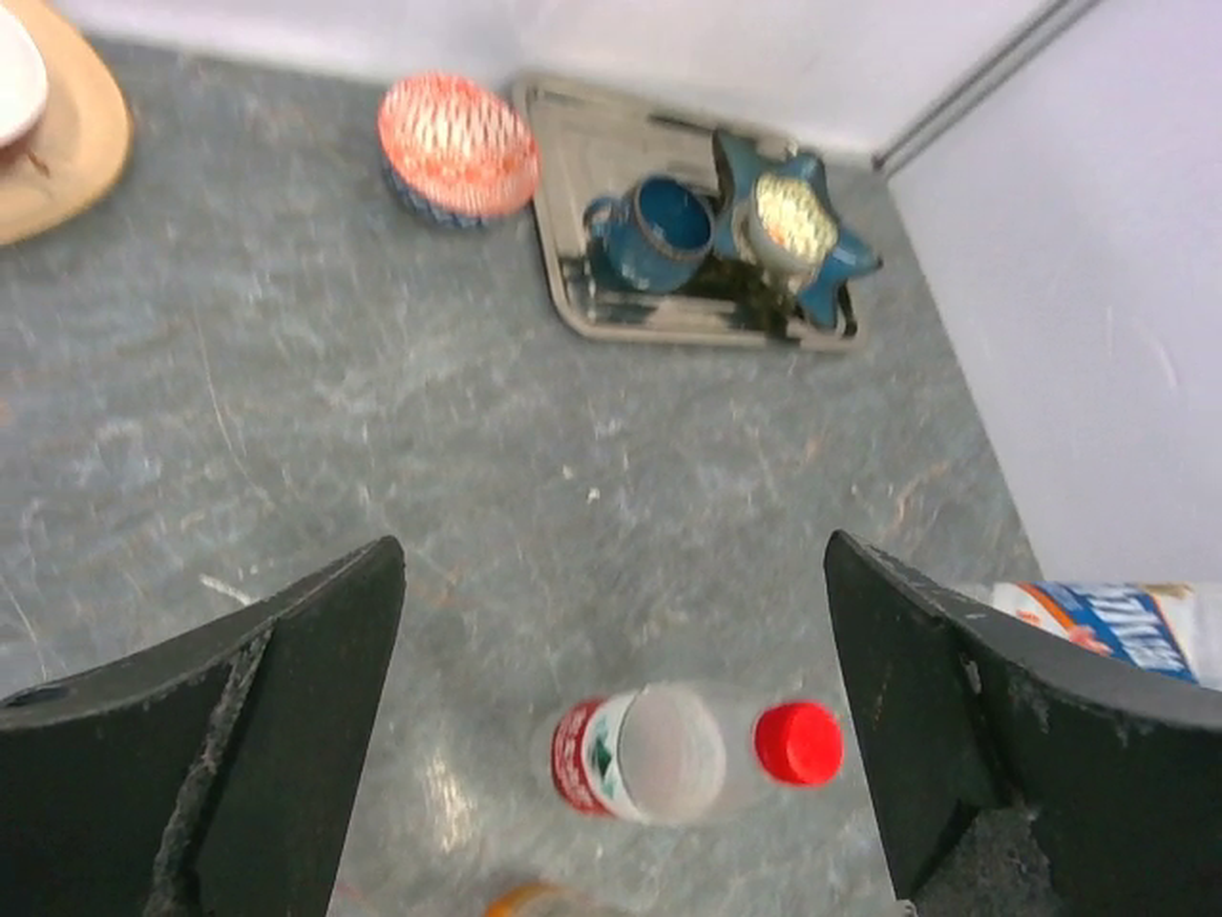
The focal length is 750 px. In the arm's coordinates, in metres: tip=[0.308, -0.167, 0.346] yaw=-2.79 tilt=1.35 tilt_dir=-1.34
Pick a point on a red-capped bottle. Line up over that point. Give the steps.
Red-capped bottle: at (659, 751)
Spot straight below the gripper: (342, 719)
Gap right in the image ~ 0.119 m
Gap up in the image ~ -0.022 m
Image right, in the arm's axes = (cos(yaw), sin(yaw)) = (cos(-2.79), sin(-2.79)) = (-0.939, -0.344)
Image up, in the arm's axes = (-sin(yaw), cos(yaw)) = (0.344, -0.939)
Move = gap right * image right + gap up * image up = 0.119 * (-0.939, -0.344) + (-0.022) * (0.344, -0.939) = (-0.119, -0.020) m
New position = tip + move = (0.308, -0.167) + (-0.119, -0.020) = (0.189, -0.187) m
Length of the move = sqrt((-0.119)**2 + (-0.020)**2) = 0.121 m
Lined up before moving (within 0.02 m)? 0.121 >= 0.02, so no
